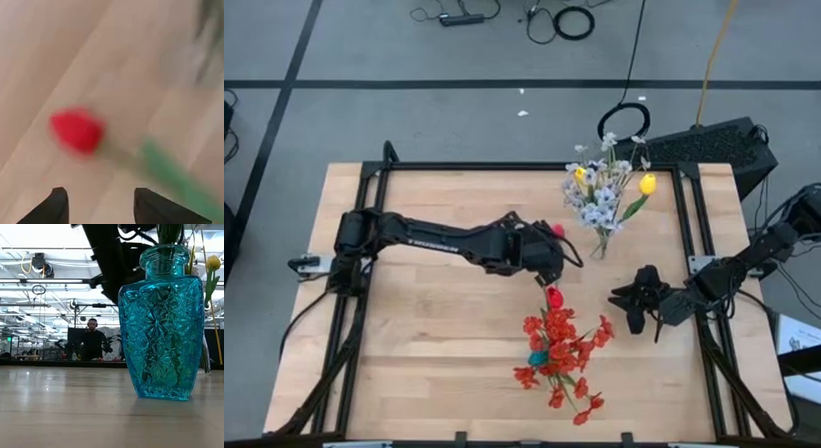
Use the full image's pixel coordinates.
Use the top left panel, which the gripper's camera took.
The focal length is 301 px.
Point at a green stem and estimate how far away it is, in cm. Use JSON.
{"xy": [180, 182], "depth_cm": 22.7}
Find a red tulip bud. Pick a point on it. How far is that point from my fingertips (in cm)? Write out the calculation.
Where the fingertips would meet: pixel (99, 206), depth ~ 11.0 cm
Red tulip bud: pixel (76, 130), depth ~ 26.3 cm
Forward = object depth - fingertip depth = 26.3 - 11.0 = 15.3 cm
Right of the fingertips ~ -0.6 cm
Down from the fingertips ~ -3.9 cm
Straight-line distance = sqrt(forward**2 + right**2 + down**2) = sqrt(15.3**2 + (-0.6)**2 + (-3.9)**2) = 15.8 cm
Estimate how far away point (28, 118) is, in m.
0.283
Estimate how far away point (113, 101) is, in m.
0.263
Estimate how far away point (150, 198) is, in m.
0.094
